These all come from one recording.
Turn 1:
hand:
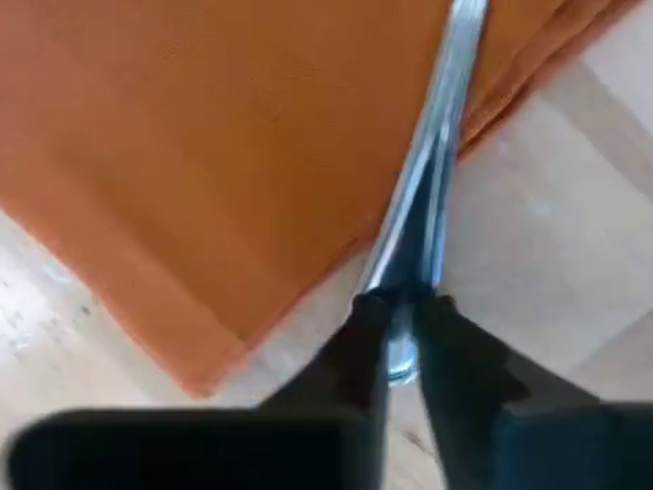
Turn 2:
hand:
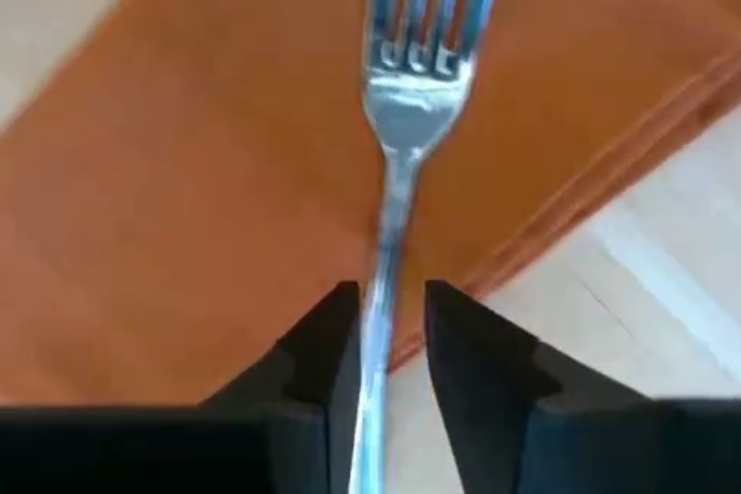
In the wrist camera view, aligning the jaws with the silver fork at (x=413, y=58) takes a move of 0.6 cm right and 5.2 cm up.
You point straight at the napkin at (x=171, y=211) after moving 6.1 cm left and 1.1 cm up.
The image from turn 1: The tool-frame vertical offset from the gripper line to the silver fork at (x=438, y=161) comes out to 3.9 cm up.
